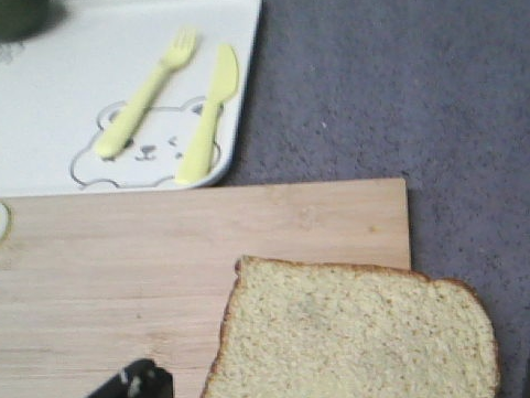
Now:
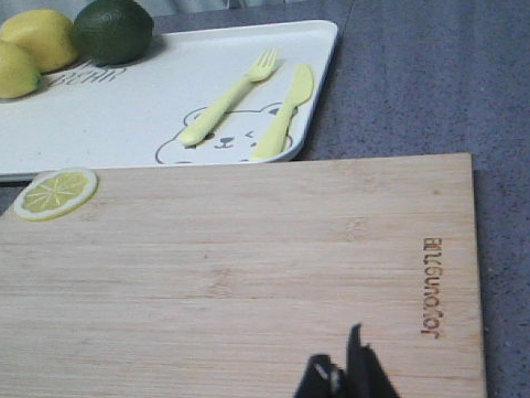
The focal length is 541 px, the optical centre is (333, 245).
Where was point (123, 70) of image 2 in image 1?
[22, 48]
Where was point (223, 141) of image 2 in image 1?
[144, 151]
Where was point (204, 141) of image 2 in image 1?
[123, 151]
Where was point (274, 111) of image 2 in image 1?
[198, 110]
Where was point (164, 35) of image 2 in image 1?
[64, 0]
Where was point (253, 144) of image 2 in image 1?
[178, 156]
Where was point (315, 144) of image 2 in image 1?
[245, 154]
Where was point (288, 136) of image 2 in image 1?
[215, 144]
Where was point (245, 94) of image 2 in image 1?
[164, 84]
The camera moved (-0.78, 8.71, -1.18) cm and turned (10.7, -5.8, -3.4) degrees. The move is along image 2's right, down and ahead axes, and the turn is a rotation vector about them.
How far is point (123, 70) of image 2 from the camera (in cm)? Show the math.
Same point in image 1: (22, 48)
Lens distortion: small
Without the rotation = (22, 48) rotated by (-10.7, 5.8, 3.4) degrees = (112, 148)
Shift in y = 148 - 70 = 78 px
Pixels from centre = 148 - 245 = -97 px
Depth = (focal length * move down - pixels from centre * move ahead) / shift = (541 * 8.71 - (-97) * (-1.18)) / 78 = (4712.11 - 114.46) / 78 = 4597.65 / 78 = 58.9 cm
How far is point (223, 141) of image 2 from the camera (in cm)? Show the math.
Same point in image 1: (144, 151)
Lens distortion: small
Without the rotation = (144, 151) rotated by (-10.7, 5.8, 3.4) degrees = (209, 245)
Shift in y = 245 - 141 = 104 px
Pixels from centre = 245 - 245 = 0 px
Depth = (focal length * move down - pixels from centre * move ahead) / shift = (541 * 8.71 - 0 * (-1.18)) / 104 = (4712.11 - 0) / 104 = 4712.11 / 104 = 45.3 cm
